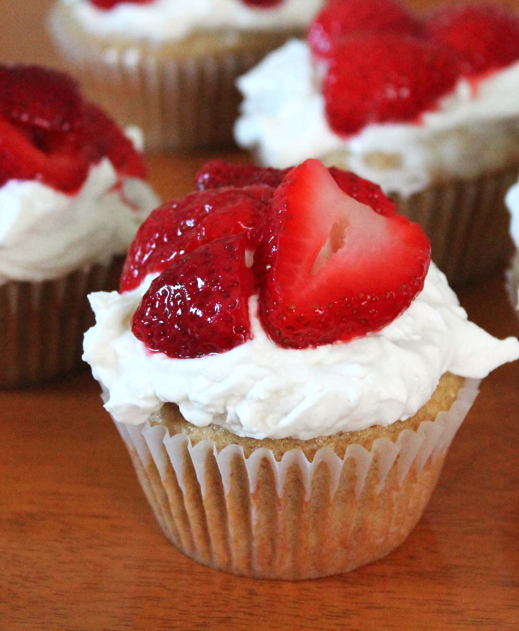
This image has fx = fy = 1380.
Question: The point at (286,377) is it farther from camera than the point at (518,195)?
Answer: no

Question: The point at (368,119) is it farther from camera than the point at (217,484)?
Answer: yes

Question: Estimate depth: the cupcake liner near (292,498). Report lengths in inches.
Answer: 10.5 in

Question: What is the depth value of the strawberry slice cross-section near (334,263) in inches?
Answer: 9.8 in

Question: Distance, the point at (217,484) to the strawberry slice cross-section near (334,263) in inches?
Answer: 2.0 in

